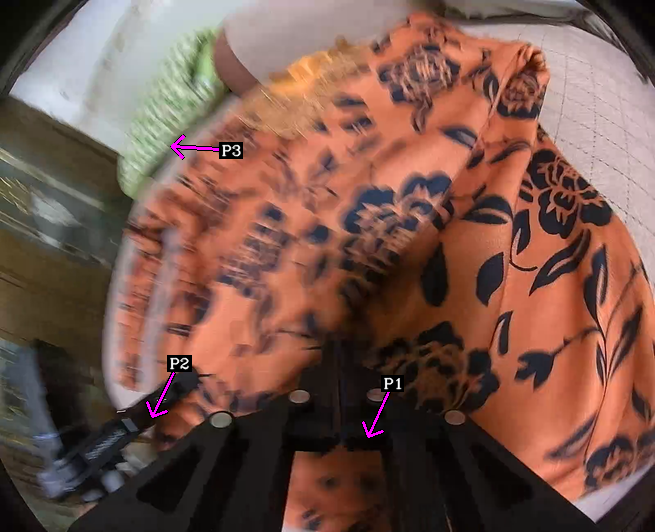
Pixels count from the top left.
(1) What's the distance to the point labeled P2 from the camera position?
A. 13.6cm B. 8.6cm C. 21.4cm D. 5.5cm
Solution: A.
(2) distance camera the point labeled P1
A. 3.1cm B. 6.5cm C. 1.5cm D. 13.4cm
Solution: B.
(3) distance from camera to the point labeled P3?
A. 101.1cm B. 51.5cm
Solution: B.
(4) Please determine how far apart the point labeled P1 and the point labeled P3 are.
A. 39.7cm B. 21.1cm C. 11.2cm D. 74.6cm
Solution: D.
